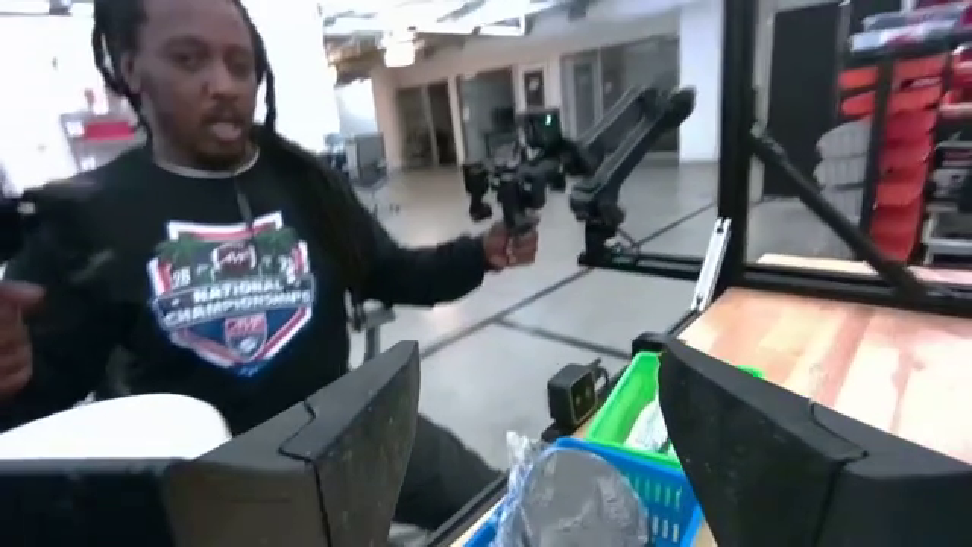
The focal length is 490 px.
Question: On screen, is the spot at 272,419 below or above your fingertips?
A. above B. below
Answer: B

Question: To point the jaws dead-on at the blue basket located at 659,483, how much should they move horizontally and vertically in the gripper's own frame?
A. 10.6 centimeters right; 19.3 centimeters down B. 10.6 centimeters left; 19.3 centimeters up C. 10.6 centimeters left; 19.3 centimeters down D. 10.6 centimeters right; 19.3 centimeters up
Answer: A

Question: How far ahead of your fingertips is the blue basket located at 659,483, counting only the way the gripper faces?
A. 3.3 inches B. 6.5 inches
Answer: B

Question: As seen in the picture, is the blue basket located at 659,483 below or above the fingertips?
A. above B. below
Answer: B

